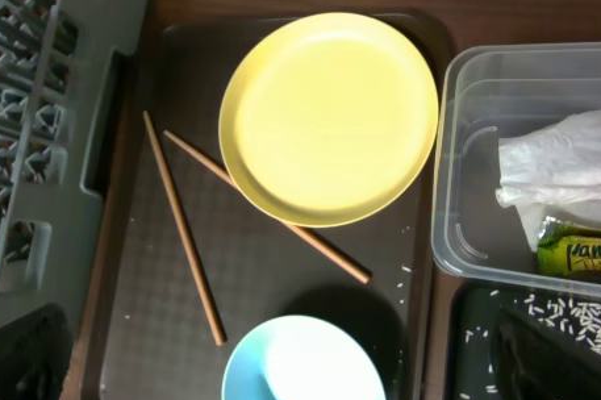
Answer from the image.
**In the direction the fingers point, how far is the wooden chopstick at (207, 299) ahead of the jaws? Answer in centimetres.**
About 23.1 cm along the axis.

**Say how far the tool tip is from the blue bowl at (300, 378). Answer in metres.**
The blue bowl at (300, 378) is 0.272 m away.

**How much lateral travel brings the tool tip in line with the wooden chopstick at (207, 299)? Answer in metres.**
I'd say 0.062 m left.

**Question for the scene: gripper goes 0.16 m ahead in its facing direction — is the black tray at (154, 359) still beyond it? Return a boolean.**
True

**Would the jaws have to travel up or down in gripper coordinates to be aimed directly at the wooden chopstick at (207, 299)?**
Shift down.

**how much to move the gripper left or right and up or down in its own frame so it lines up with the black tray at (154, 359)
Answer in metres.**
Move the gripper 0.112 m left and 0.234 m down.

